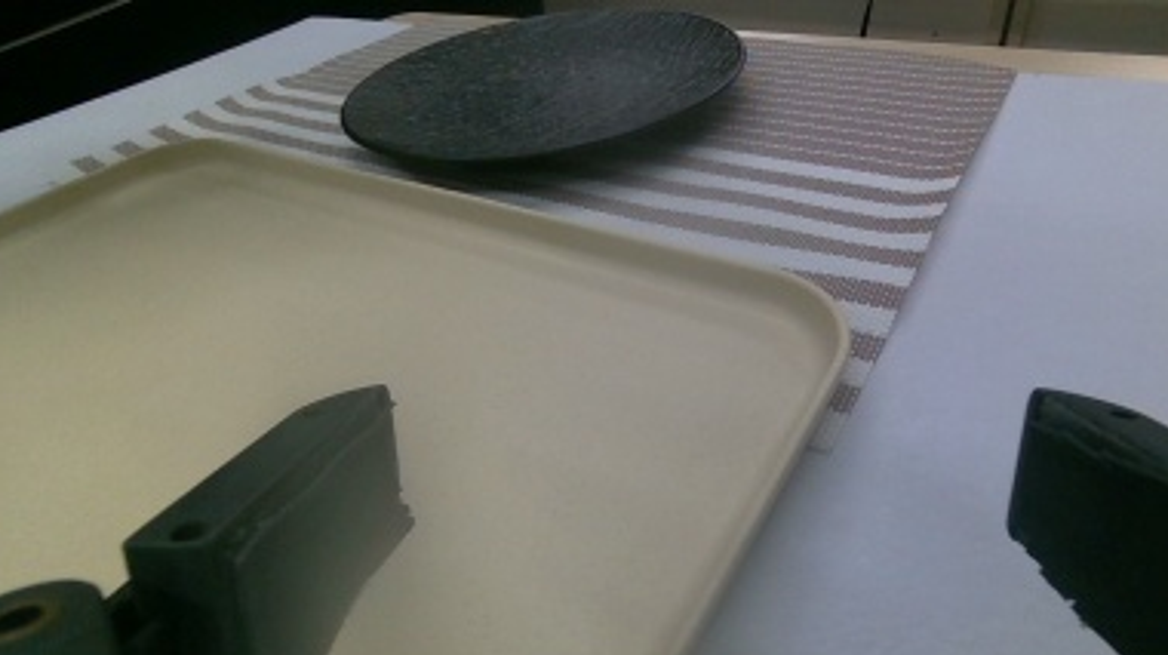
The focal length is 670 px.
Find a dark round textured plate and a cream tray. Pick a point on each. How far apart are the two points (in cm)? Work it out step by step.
Dark round textured plate: pixel (548, 75), depth ≈ 36.9 cm
Cream tray: pixel (373, 309), depth ≈ 23.2 cm
Offset in the image plane ≈ 14.9 cm
Depth offset = 36.9 - 23.2 = 13.7 cm
Straight-line distance = √(offset in the image plane² + depth offset²) = √(14.9² + 13.7²) = 20.2 cm
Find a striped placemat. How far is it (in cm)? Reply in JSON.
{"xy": [886, 170], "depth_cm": 26.7}
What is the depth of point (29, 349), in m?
0.238
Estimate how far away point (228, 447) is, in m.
0.190
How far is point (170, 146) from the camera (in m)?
0.344
